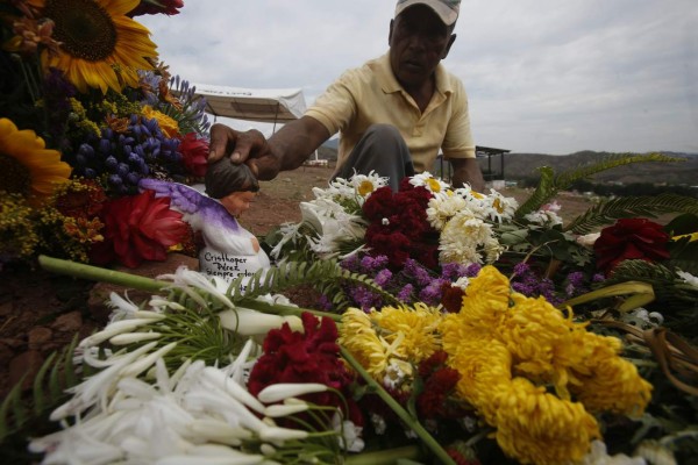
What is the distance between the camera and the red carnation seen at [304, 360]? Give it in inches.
18.3

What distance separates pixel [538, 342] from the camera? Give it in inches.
18.3

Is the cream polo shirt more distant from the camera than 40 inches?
Yes

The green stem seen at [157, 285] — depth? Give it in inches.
22.4

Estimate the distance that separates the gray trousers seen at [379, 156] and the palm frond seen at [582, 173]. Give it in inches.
17.7

